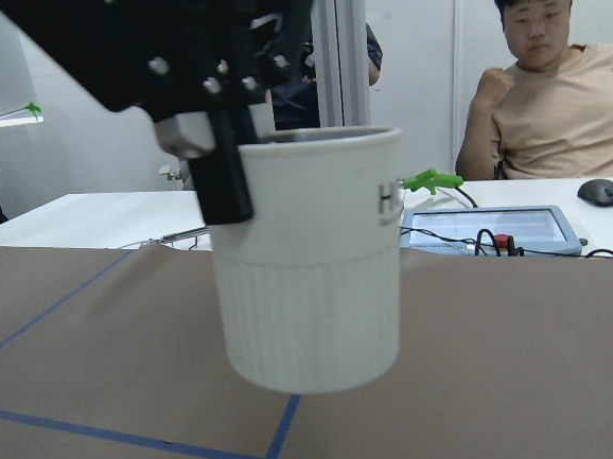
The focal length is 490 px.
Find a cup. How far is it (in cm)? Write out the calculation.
Pixel: (308, 270)
Edge pixels: (214, 260), (398, 260)
Apparent span = 398 - 214 = 184 px
True span ≈ 8.4 cm
Distance = focal length × true span / apparent span = 490 × 8.4 / 184 = 22.4 cm
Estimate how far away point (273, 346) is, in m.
0.223
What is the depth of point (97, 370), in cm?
53.6
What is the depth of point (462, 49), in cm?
219.4
